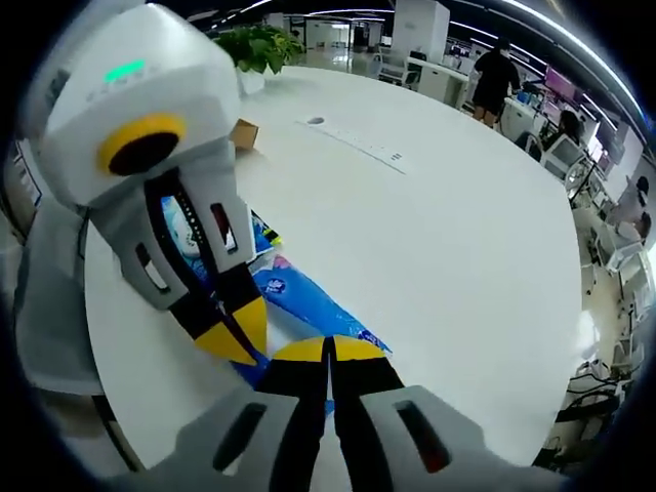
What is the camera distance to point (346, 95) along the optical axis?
57.7 centimetres

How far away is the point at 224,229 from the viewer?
10.1 cm

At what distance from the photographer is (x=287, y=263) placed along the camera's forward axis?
0.177m

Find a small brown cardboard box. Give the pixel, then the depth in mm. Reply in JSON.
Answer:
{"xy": [244, 133], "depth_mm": 314}

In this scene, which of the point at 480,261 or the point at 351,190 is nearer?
the point at 480,261

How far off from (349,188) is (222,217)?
0.227 meters

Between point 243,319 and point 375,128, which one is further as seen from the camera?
point 375,128

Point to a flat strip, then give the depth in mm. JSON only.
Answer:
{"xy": [354, 145], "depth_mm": 375}

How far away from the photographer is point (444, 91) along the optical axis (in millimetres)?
1989

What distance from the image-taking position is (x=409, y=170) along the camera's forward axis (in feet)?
1.093

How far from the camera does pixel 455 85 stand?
6.446 feet

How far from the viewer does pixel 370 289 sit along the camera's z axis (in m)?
0.212

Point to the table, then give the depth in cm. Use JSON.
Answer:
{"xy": [451, 236], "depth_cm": 25.4}

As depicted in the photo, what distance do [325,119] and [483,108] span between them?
237.6 centimetres

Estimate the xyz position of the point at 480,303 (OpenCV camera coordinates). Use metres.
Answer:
(0.176, 0.072, 0.198)

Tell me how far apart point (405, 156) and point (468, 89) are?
267.8 cm

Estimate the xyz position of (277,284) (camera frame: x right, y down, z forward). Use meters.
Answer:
(-0.041, 0.034, 0.167)

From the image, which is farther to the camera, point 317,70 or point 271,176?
point 317,70

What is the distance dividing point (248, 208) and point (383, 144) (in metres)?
0.361

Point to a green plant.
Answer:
(260, 43)

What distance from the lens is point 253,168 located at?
0.331 metres
